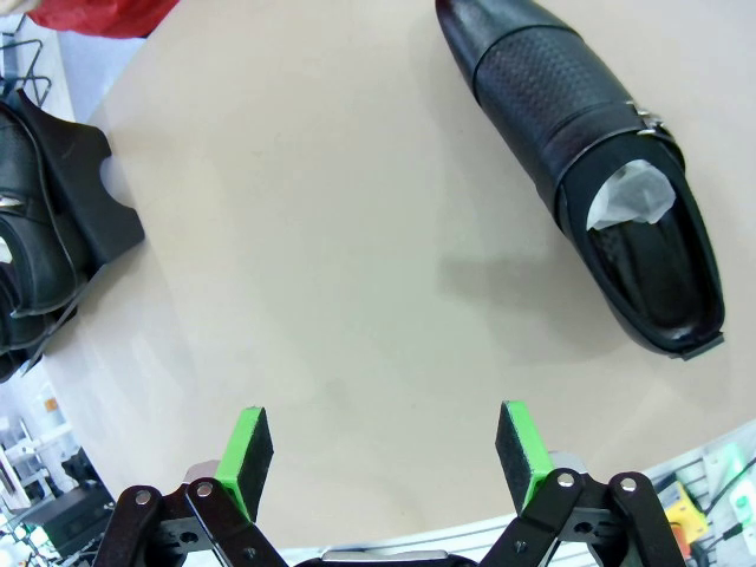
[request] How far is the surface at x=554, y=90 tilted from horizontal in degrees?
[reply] 28
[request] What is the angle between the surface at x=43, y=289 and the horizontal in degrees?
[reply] 89
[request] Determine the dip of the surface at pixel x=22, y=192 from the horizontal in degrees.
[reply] 76
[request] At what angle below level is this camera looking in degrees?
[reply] 65
